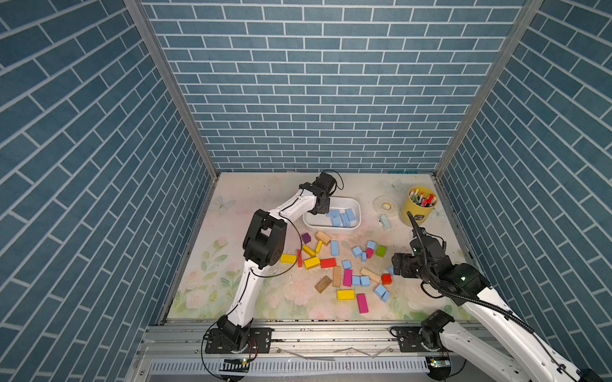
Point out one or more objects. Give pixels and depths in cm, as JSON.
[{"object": "blue thin tilted block", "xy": [346, 222], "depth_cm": 103.1}, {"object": "blue cube", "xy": [336, 221], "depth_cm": 102.9}, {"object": "blue long block", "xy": [351, 216], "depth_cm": 105.4}, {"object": "tan slanted wooden block", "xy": [374, 276], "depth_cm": 87.9}, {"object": "yellow block", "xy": [342, 294], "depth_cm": 84.2}, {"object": "blue cube", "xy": [380, 290], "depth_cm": 83.2}]
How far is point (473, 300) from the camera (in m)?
0.47
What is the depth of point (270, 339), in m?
0.75
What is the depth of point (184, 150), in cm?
99.9
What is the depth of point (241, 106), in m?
0.98
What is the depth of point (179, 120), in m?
0.97
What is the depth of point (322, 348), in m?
0.74
